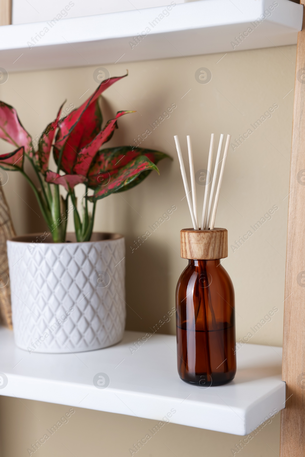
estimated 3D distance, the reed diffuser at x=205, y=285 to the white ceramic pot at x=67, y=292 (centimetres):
17.6
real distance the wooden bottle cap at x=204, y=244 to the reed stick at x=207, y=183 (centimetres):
6.3
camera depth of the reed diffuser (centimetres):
64.8
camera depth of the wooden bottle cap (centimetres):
63.8
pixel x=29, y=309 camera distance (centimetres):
76.2
